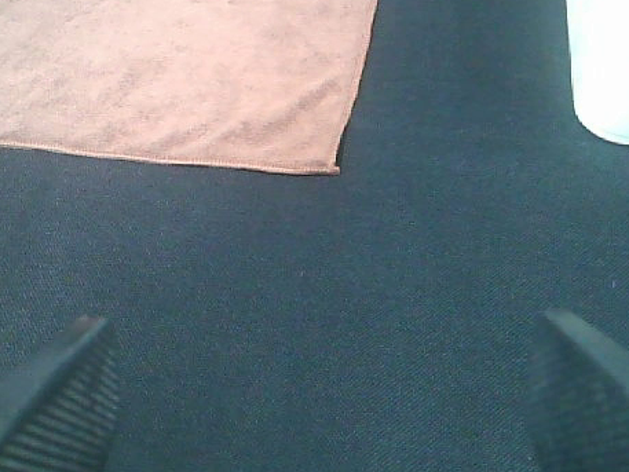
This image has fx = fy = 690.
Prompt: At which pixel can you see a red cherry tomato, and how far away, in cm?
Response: This image doesn't seem to have a red cherry tomato in it.

Prompt: Any towel in view?
Response: Yep

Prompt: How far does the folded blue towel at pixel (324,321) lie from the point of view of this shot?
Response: No folded blue towel in view, so I can't say.

